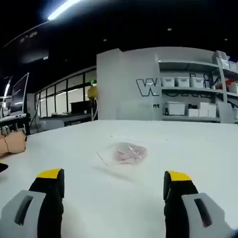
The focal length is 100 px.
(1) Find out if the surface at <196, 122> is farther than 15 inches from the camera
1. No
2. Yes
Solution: 2
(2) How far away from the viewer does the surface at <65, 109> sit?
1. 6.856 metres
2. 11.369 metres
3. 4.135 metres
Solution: 3
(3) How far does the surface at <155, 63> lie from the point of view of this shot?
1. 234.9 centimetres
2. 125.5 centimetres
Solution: 1
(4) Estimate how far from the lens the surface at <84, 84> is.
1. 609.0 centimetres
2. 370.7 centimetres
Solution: 2
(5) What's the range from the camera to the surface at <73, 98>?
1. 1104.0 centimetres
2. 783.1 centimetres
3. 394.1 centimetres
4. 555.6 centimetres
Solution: 3
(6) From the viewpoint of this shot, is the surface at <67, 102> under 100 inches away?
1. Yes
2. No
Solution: 2
